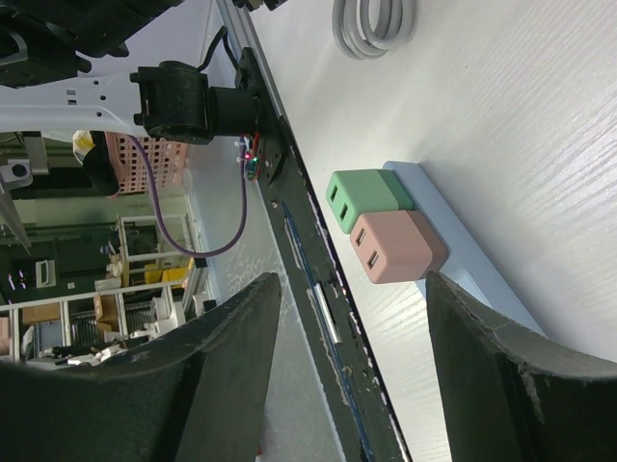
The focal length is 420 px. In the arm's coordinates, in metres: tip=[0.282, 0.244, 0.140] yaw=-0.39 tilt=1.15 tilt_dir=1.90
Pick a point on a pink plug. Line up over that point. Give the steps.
Pink plug: at (397, 248)
Spot straight below the gripper: (559, 244)
Gap right in the picture ≈ -0.059 m
Gap up in the picture ≈ -0.005 m
Picture right, in the arm's axes = (cos(yaw), sin(yaw)) = (cos(-0.39), sin(-0.39)) = (0.925, -0.380)
Picture up, in the arm's axes = (-sin(yaw), cos(yaw)) = (0.380, 0.925)
Move = gap right × picture right + gap up × picture up = -0.059 × (0.925, -0.380) + (-0.005) × (0.380, 0.925) = (-0.056, 0.018) m
Goal = tip + move = (0.282, 0.244) + (-0.056, 0.018) = (0.226, 0.262) m
Distance to move = √((-0.056)² + 0.018²) = 0.059 m
Lined up before the move (within 0.02 m)? 0.059 ≥ 0.02, so no
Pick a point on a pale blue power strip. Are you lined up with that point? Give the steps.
Pale blue power strip: at (475, 274)
Spot straight below the gripper: (559, 244)
Gap right in the picture ≈ -0.037 m
Gap up in the picture ≈ -0.021 m
Picture right, in the arm's axes = (cos(yaw), sin(yaw)) = (cos(-0.39), sin(-0.39)) = (0.925, -0.380)
Picture up, in the arm's axes = (-sin(yaw), cos(yaw)) = (0.380, 0.925)
Move = gap right × picture right + gap up × picture up = -0.037 × (0.925, -0.380) + (-0.021) × (0.380, 0.925) = (-0.042, -0.005) m
Goal = tip + move = (0.282, 0.244) + (-0.042, -0.005) = (0.240, 0.239) m
Distance to move = √((-0.042)² + (-0.005)²) = 0.042 m
Lined up (within 0.02 m)? 0.042 ≥ 0.02, so no
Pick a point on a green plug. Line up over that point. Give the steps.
Green plug: at (365, 198)
Spot straight below the gripper: (559, 244)
Gap right in the picture ≈ -0.093 m
Gap up in the picture ≈ 0.023 m
Picture right, in the arm's axes = (cos(yaw), sin(yaw)) = (cos(-0.39), sin(-0.39)) = (0.925, -0.380)
Picture up, in the arm's axes = (-sin(yaw), cos(yaw)) = (0.380, 0.925)
Move = gap right × picture right + gap up × picture up = -0.093 × (0.925, -0.380) + 0.023 × (0.380, 0.925) = (-0.077, 0.057) m
Goal = tip + move = (0.282, 0.244) + (-0.077, 0.057) = (0.205, 0.301) m
Distance to move = √((-0.077)² + 0.057²) = 0.096 m
Lined up before the move (within 0.02 m)? 0.096 ≥ 0.02, so no
